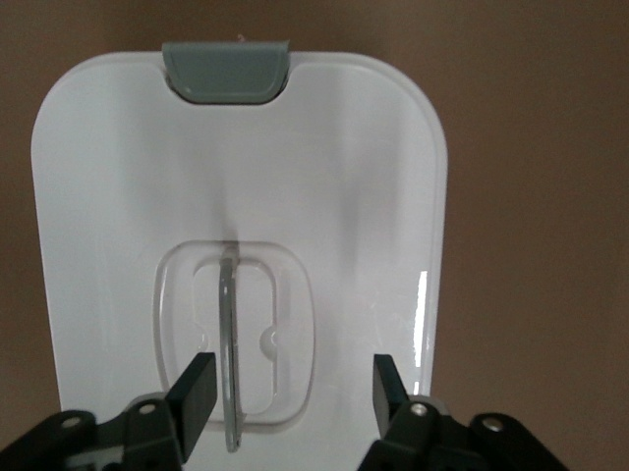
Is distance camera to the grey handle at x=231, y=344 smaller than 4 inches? No.
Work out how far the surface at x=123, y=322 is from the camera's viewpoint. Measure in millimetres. Around 231 millimetres.
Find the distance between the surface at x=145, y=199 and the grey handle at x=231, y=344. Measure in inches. Around 3.8 inches.
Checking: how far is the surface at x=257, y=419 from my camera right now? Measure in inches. Around 9.6 inches.
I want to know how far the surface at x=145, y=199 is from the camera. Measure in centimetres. Around 21.3 centimetres.
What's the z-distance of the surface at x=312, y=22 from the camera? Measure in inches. Around 13.0 inches.
